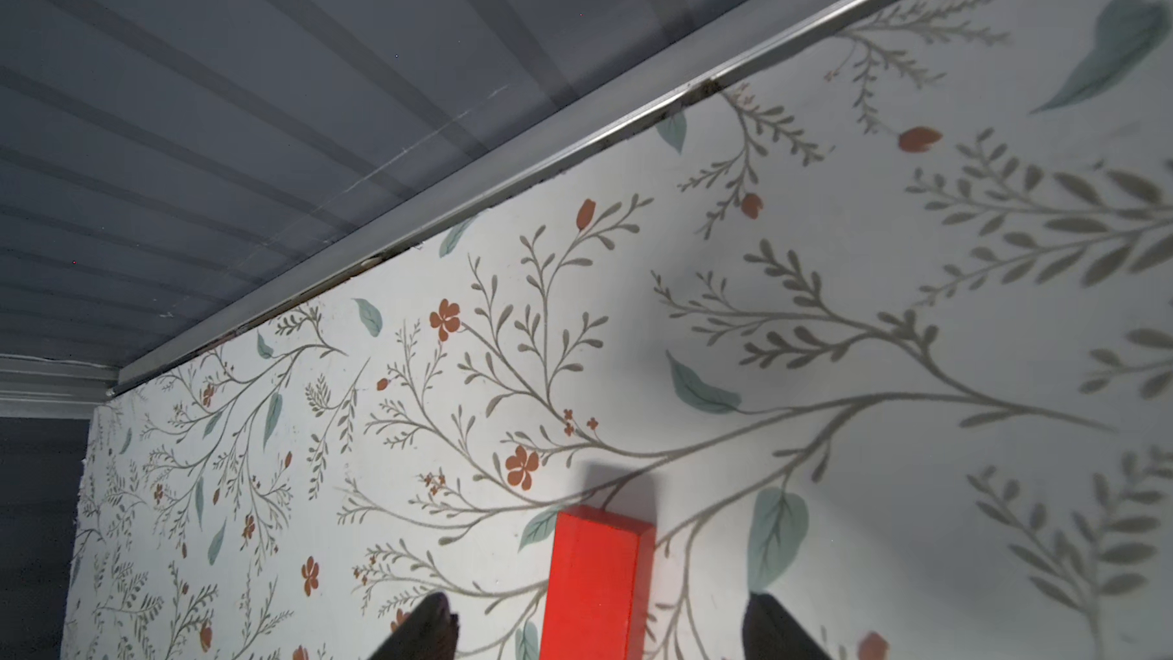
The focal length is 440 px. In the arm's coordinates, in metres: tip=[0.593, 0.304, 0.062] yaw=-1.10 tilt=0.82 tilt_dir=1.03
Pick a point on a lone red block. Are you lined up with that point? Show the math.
Lone red block: at (593, 627)
Where the gripper would land if lowered straight down: (678, 575)
Offset right in the picture ≈ -0.021 m
Offset up in the picture ≈ -0.013 m
Picture right, in the arm's axes = (cos(yaw), sin(yaw)) = (cos(-1.10), sin(-1.10)) = (0.454, -0.891)
Picture up, in the arm's axes = (-sin(yaw), cos(yaw)) = (0.891, 0.454)
Move = offset right × picture right + offset up × picture up = -0.021 × (0.454, -0.891) + (-0.013) × (0.891, 0.454) = (-0.021, 0.013) m
Goal = tip + move = (0.593, 0.304) + (-0.021, 0.013) = (0.572, 0.317) m
Distance to move = √((-0.021)² + 0.013²) = 0.025 m
Lined up (within 0.02 m)? 0.025 ≥ 0.02, so no
